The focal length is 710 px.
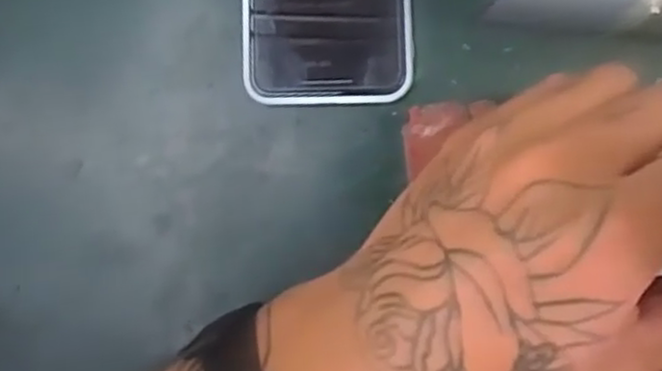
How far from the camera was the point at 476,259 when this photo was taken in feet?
0.700

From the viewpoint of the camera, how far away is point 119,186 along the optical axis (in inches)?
12.55

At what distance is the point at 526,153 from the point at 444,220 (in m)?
0.032

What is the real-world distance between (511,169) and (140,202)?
173mm

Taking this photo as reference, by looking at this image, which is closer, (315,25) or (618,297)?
(618,297)

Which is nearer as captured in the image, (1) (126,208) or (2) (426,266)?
(2) (426,266)

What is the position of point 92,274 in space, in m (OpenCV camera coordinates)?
(-0.106, 0.039, 0.320)

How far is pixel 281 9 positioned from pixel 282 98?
4.0 centimetres

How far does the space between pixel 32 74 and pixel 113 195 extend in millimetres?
69

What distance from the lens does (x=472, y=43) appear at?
319 mm

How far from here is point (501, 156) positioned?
22.2cm

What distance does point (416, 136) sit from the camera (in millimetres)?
281

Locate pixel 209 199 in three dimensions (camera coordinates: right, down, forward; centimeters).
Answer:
(-5.5, 0.6, 32.0)

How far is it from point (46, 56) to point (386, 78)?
0.157 meters

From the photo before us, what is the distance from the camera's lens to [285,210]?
1.059ft

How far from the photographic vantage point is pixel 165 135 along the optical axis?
322 millimetres

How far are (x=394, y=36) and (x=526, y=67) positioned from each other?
0.204ft

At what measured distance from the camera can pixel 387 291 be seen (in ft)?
0.760

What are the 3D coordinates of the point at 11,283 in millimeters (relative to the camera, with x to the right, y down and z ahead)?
(-141, 43, 317)

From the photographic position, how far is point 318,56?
30.8cm

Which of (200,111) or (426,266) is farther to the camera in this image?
(200,111)
